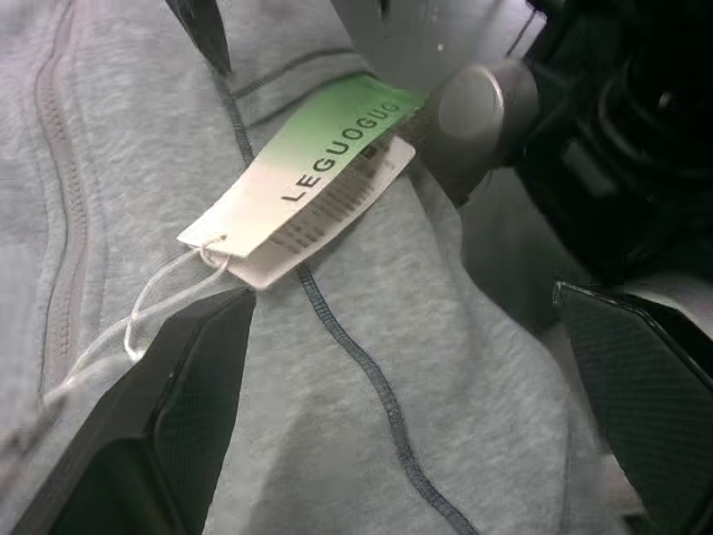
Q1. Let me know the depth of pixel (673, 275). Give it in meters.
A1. 0.303 meters

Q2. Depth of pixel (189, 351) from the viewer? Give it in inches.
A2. 2.8 inches

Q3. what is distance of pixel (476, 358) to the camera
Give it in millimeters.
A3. 174 millimeters

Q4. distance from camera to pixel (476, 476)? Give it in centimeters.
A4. 15.1 centimeters

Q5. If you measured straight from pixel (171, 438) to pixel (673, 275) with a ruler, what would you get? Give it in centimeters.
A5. 34.7 centimeters

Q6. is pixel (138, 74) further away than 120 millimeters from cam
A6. yes

